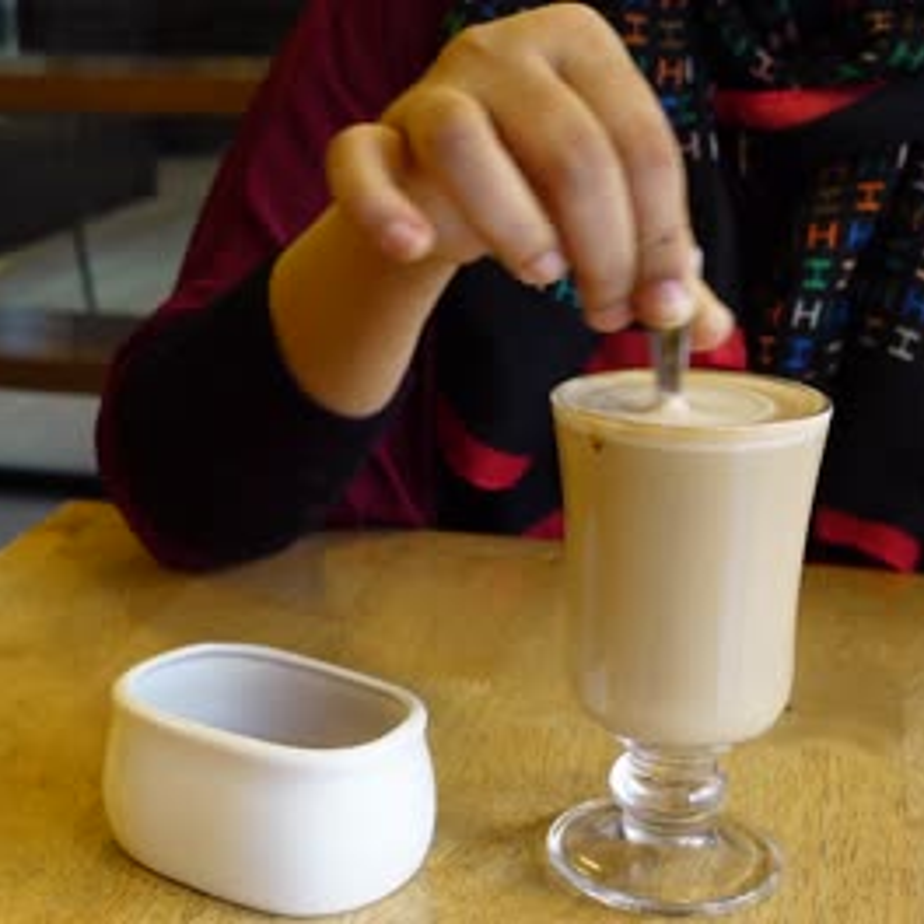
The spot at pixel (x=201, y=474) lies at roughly ninety-five centimetres from the camera.
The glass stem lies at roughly seventy-six centimetres from the camera.
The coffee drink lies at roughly seventy-three centimetres from the camera.
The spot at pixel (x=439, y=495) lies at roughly one hundred ten centimetres from the camera.
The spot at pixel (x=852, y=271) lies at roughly one hundred four centimetres from the camera.
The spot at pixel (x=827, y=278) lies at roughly one hundred three centimetres from the camera.
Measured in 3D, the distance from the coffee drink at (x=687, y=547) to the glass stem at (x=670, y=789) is eight centimetres.
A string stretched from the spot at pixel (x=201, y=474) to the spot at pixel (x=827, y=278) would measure twenty-six centimetres.
